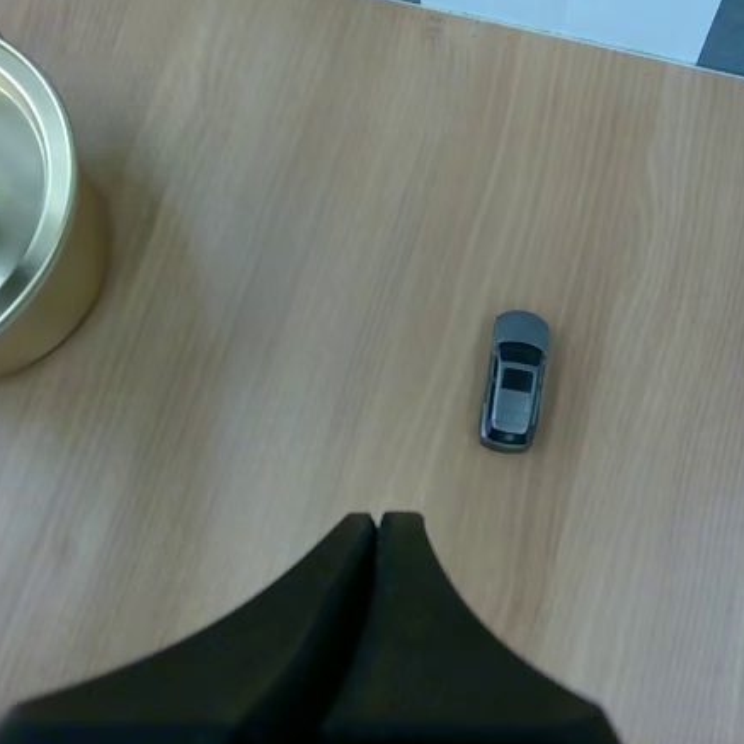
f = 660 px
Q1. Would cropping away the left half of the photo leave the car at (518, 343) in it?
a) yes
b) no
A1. a)

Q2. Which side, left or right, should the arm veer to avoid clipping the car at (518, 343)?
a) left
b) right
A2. a)

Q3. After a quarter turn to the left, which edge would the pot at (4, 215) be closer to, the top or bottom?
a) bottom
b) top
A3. a)

